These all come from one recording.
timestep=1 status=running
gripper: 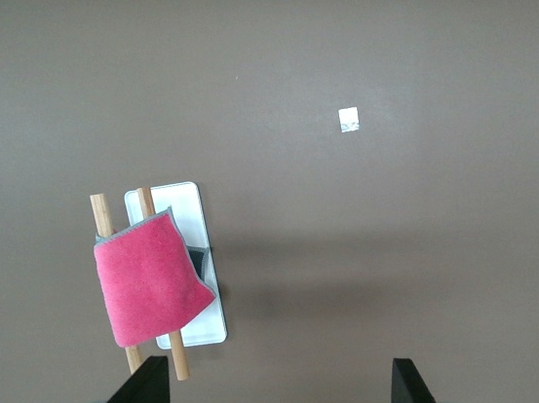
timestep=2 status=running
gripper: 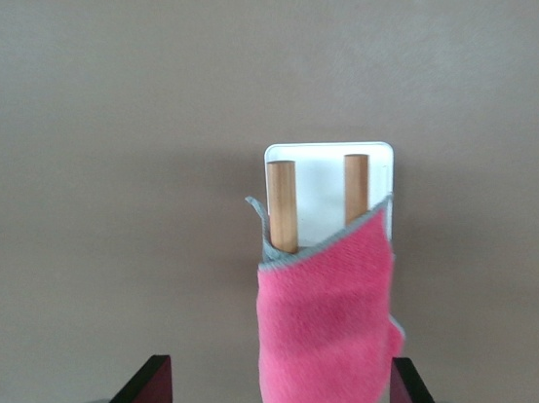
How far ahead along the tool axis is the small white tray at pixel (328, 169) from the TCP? 16 centimeters.
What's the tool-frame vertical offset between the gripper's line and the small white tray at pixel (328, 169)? Up: 9 centimeters.
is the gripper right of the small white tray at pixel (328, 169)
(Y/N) N.
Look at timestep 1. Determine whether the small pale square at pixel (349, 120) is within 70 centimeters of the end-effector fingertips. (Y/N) Y.
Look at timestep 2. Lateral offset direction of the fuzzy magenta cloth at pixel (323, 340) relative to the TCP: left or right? Right.
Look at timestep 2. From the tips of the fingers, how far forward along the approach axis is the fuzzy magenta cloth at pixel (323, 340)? 6 centimeters.
